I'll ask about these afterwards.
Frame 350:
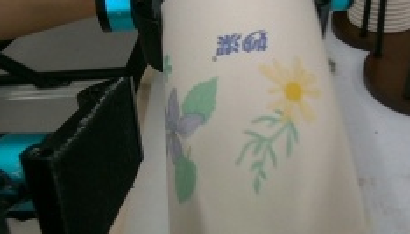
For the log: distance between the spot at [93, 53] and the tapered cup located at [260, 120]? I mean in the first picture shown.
2.041 m
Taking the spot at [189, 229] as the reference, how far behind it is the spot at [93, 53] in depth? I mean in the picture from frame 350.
1.928 m
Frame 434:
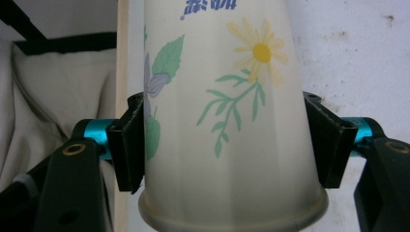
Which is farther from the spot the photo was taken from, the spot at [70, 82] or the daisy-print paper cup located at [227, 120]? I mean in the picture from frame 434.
The spot at [70, 82]
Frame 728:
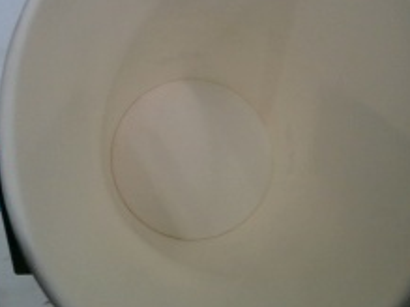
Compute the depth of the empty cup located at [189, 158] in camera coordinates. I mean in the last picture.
0.120 m
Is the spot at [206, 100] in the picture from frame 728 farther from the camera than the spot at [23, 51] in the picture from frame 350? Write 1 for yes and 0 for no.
0
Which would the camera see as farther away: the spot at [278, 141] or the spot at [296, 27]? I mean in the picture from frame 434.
The spot at [296, 27]
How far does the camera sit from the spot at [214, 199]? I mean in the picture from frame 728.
0.119 m
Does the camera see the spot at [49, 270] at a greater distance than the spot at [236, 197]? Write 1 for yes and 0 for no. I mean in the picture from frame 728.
0
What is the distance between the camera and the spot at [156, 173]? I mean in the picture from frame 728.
0.116 m
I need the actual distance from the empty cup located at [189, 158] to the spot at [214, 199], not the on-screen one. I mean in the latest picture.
0.014 m
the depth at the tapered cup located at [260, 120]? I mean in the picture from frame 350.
0.103 m
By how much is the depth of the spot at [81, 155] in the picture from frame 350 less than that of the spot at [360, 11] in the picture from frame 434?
0.127 m
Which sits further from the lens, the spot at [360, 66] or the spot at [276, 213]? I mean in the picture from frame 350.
The spot at [360, 66]
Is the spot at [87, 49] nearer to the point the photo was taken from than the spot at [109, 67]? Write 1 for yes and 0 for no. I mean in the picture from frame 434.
0
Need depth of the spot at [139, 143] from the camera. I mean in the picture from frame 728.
0.115 m
